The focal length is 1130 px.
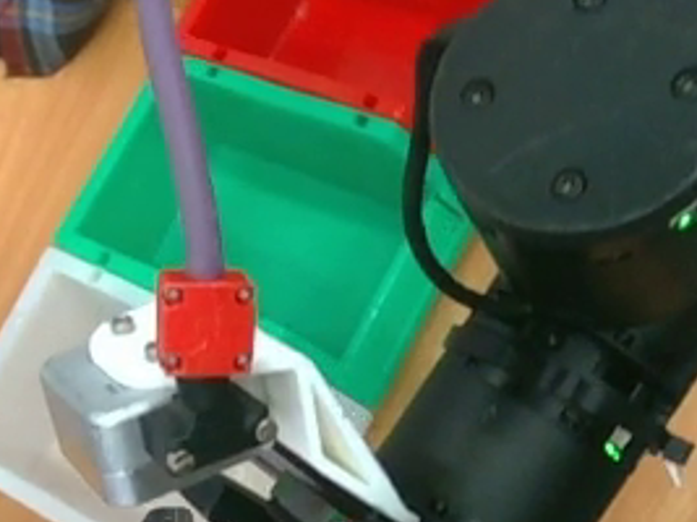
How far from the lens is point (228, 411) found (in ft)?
0.771

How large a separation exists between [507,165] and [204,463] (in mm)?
84

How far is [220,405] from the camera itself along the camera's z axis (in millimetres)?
233

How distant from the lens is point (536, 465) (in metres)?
0.270

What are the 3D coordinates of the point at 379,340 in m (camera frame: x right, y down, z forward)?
(0.014, 0.039, 0.549)

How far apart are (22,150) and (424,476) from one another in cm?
49.9

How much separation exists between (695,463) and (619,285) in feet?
1.083

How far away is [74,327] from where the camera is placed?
23.29 inches

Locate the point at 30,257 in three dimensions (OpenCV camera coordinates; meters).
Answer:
(-0.193, -0.002, 0.671)

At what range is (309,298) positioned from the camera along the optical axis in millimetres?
612

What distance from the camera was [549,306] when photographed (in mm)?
243

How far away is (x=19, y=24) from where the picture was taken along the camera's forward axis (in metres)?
0.706

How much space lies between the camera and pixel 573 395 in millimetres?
272

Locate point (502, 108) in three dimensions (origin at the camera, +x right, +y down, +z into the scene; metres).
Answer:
(0.028, -0.028, 0.222)

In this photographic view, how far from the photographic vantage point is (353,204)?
62.7 cm
